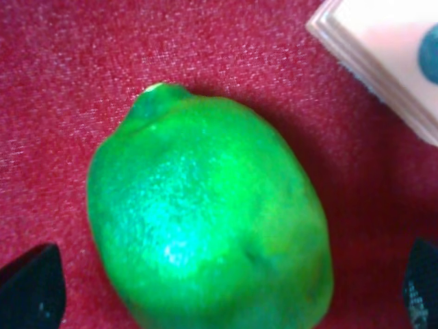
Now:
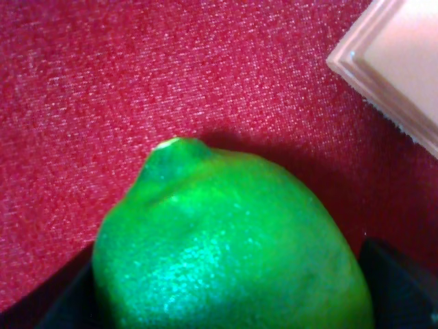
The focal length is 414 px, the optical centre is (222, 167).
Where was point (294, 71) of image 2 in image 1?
[278, 34]
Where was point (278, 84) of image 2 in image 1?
[263, 45]
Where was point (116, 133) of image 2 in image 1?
[116, 83]
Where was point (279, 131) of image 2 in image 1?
[262, 88]
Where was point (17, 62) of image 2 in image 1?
[29, 14]
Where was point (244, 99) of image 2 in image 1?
[232, 57]
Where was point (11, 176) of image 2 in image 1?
[18, 118]
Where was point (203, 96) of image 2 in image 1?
[196, 53]
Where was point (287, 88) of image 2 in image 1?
[270, 49]
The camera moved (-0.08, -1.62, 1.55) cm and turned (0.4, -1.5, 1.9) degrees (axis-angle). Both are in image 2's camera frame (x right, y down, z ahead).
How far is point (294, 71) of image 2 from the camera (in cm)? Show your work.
In image 1: (278, 34)
Lens distortion: small
Corrected for the turn = (278, 34) rotated by (-0.4, 1.5, -1.9) degrees = (285, 35)
Parallax in y = 35 - 71 = -36 px
Pixels from centre = 35 - 167 = -132 px
Depth = (focal length * move down - pixels from centre * move ahead) / parallax = (414 * (-1.62) - (-132) * 1.55) / (-36) = (-670.68 - (-204.6)) / (-36) = -466.08 / (-36) = 12.9 cm
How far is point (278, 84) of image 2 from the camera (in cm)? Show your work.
In image 1: (263, 45)
Lens distortion: small
Corrected for the turn = (263, 45) rotated by (-0.4, 1.5, -1.9) degrees = (270, 46)
Parallax in y = 46 - 84 = -38 px
Pixels from centre = 46 - 167 = -121 px
Depth = (focal length * move down - pixels from centre * move ahead) / parallax = (414 * (-1.62) - (-121) * 1.55) / (-38) = (-670.68 - (-187.55)) / (-38) = -483.13 / (-38) = 12.7 cm
